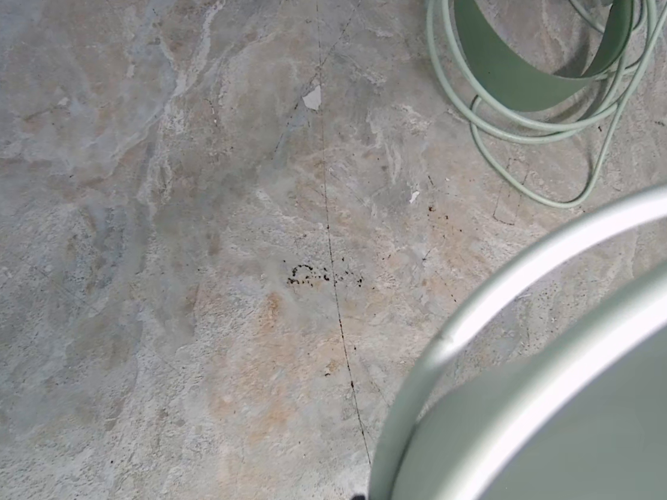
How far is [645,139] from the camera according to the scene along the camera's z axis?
345 millimetres

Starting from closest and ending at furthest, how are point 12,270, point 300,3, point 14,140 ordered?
point 12,270 → point 14,140 → point 300,3

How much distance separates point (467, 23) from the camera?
12.96 inches

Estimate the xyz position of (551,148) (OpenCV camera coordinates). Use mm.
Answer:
(192, -83, 342)

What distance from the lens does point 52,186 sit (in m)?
0.332

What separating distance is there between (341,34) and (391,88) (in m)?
0.063

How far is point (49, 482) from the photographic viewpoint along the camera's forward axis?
28.2 cm

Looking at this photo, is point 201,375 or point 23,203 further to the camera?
point 23,203

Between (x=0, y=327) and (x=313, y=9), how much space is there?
1.094 ft

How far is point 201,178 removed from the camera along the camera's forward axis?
0.334 m

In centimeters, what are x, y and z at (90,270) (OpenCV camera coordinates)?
(-17.5, 1.6, 31.6)

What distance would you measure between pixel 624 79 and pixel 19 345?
1.745ft

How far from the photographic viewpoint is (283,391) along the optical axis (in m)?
0.295

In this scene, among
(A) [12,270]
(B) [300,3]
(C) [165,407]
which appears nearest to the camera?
(C) [165,407]

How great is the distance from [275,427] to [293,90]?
0.251 metres

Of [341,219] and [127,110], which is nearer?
[341,219]

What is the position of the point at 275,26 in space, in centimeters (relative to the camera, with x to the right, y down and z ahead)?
(-4.7, -17.6, 36.7)

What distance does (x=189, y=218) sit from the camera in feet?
1.069

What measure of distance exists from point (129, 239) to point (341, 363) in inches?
7.08

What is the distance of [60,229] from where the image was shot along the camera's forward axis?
1.061 feet

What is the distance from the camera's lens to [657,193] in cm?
6.5

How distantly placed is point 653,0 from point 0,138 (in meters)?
0.547
